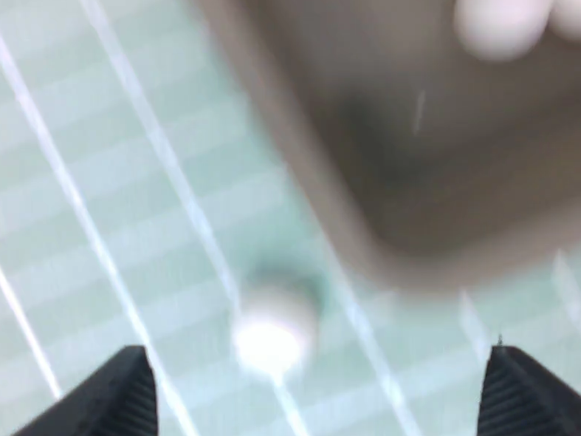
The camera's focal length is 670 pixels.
What distance is there between pixel (492, 406) and pixel (159, 26) in centimetres? No need to be exact.
Answer:
Roughly 27 cm.
For the log: distance between pixel (521, 395) and pixel (213, 363) in centimetres? No need to be exact.
Answer:
approx 24 cm
Which sits closer to the camera, pixel (159, 26) or pixel (521, 395), in this frame?
Answer:
Pixel (521, 395) is the nearer one.
Need depth of pixel (28, 114) from the camera. (Unit: centimetres) No need to be exact.
Answer:
The camera is 33 cm from pixel (28, 114).
Need depth of pixel (99, 320) from the camera. (Unit: centimetres) No need to be exact.
Answer:
Approximately 32 cm.
What margin of depth does pixel (213, 363) have over pixel (492, 406) in centimetres? No need to be exact.
Answer:
Roughly 21 cm.
How far away does pixel (455, 205) sit from the point where this was shot in centimetres? No need to be exact.
Answer:
Estimated at 31 cm.
How much is the distance from pixel (455, 205) to pixel (99, 320) in centimetres? No need to be exact.
Answer:
roughly 18 cm
